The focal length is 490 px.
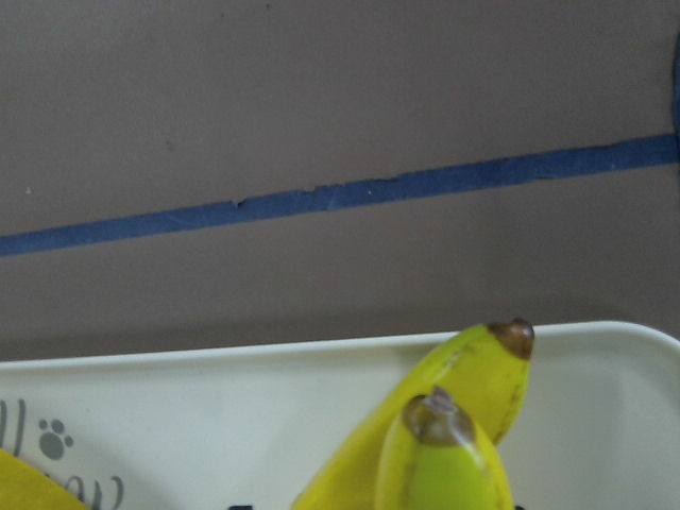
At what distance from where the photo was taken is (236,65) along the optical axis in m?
0.208

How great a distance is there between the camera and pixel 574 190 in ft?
0.565

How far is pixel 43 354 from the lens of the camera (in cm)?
23.3

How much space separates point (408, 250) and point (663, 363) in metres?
0.091

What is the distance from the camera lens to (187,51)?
8.42 inches

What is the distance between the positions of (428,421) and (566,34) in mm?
142

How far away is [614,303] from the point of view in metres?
0.168

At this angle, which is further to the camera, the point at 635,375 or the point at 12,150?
the point at 12,150

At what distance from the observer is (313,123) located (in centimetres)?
19.8

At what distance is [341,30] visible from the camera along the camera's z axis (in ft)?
0.641

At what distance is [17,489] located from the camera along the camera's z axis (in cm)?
21.7

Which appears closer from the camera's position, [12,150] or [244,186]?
[244,186]

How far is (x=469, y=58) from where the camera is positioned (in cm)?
18.2

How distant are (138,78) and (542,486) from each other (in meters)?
0.232

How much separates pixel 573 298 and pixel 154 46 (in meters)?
0.201

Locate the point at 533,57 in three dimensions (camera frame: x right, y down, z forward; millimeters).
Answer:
(69, -71, 176)

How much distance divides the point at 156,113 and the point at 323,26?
0.082 m

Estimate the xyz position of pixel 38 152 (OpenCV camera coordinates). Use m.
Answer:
(-0.144, -0.050, 0.235)

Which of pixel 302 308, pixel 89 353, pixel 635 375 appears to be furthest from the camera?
pixel 89 353

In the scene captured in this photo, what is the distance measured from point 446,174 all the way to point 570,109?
0.047 m

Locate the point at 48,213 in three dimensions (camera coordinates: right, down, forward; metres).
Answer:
(-0.138, -0.021, 0.233)

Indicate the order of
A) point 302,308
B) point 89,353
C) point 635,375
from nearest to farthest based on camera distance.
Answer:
point 635,375 → point 302,308 → point 89,353

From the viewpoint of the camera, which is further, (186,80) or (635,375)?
(186,80)
